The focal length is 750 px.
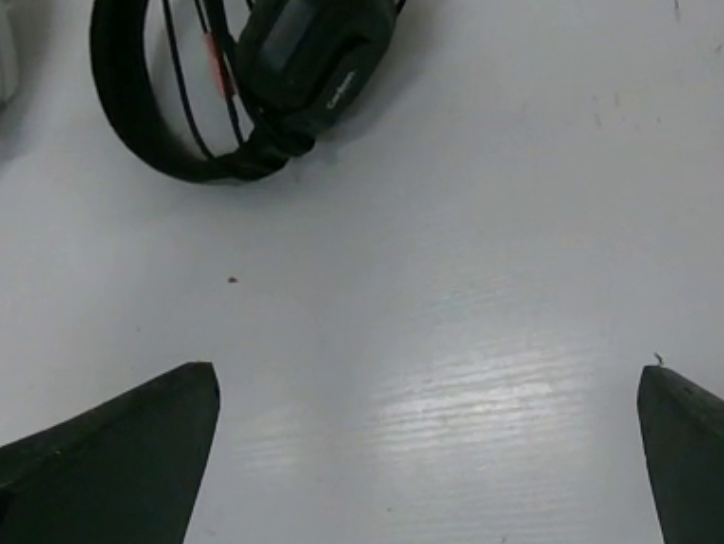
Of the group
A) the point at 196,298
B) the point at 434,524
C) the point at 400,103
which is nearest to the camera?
the point at 434,524

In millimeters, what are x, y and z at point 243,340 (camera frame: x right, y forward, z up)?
(-65, 423, -38)

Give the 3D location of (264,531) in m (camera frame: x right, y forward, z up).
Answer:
(-0.051, 0.399, -0.138)

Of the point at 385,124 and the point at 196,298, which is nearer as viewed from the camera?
the point at 385,124

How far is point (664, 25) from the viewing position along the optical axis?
34.5 centimetres

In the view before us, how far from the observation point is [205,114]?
45.9cm

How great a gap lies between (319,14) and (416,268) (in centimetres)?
13.1

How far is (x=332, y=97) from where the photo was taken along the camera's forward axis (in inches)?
14.86

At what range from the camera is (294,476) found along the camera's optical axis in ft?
1.30

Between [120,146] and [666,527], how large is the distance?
0.43m

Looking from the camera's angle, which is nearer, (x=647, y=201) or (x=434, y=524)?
(x=647, y=201)

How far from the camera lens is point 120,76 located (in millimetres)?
455

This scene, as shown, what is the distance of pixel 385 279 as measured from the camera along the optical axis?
1.279 feet

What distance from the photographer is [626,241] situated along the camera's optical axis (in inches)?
13.31

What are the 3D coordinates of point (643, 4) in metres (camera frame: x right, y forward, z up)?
(0.137, 0.350, 0.131)

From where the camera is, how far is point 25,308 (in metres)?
0.50

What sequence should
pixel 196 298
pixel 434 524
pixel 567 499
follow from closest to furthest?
pixel 567 499, pixel 434 524, pixel 196 298

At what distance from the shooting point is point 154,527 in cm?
12.3

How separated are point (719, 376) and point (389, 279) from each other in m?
0.17

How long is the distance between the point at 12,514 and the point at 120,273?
1.307 ft

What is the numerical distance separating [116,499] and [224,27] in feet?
1.09

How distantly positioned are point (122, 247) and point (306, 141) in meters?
0.15
